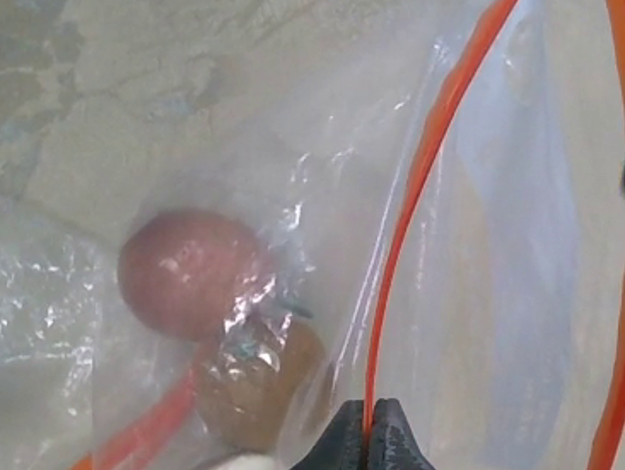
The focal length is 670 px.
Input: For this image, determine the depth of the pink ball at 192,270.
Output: approx. 30.6 cm
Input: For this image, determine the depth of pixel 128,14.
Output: approx. 35.2 cm
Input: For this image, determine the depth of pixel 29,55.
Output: approx. 34.3 cm
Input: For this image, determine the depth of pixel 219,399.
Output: approx. 32.1 cm
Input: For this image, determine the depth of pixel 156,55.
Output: approx. 35.0 cm
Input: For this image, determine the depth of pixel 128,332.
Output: approx. 32.5 cm
